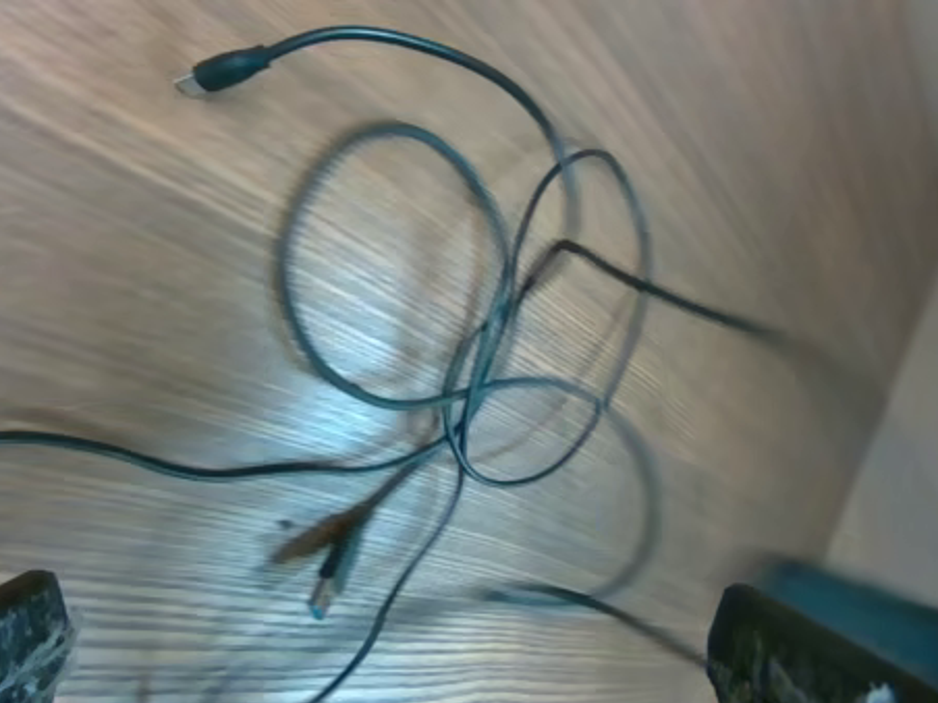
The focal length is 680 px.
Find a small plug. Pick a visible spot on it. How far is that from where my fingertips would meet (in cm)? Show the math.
Where the fingertips would meet: pixel (390, 613), depth ≈ 9.5 cm
Small plug: pixel (223, 71), depth ≈ 20.0 cm
Ahead = object depth - fingertip depth = 20.0 - 9.5 = 10.5 cm
Right of the fingertips ≈ -5.1 cm
Down from the fingertips ≈ -12.5 cm
Straight-line distance = sqrt(ahead^2 + right^2 + down^2) = sqrt(10.5^2 + (-5.1)^2 + (-12.5)^2) = 17.1 cm
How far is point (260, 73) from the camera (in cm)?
21.0
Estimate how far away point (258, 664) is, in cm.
26.9
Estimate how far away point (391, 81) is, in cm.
24.1
